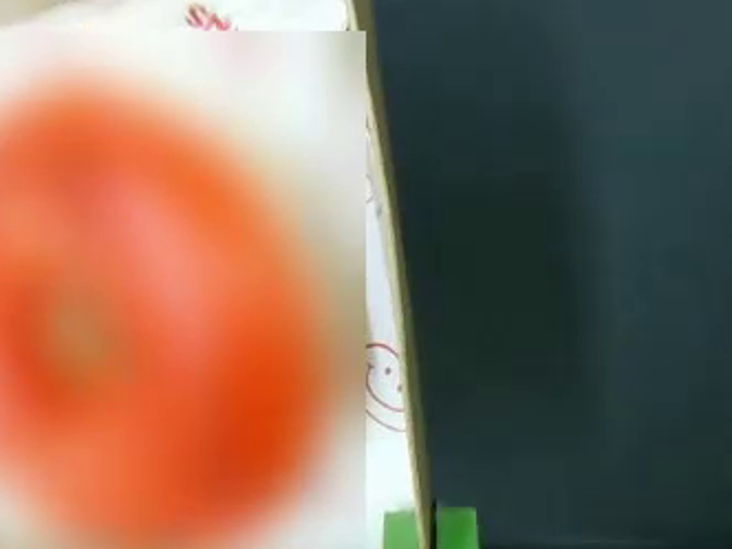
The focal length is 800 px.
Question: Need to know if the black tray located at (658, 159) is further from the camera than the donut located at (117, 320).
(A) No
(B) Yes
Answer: B

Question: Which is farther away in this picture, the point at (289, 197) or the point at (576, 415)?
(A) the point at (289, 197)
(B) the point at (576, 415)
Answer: B

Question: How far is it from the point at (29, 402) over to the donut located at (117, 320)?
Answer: 1.1in

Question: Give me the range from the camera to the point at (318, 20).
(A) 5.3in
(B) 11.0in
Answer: A

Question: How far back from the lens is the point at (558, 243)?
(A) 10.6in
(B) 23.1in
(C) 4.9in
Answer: A

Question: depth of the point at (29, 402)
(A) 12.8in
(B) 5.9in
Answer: B

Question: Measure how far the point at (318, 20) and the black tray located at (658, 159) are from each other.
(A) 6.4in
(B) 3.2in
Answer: A

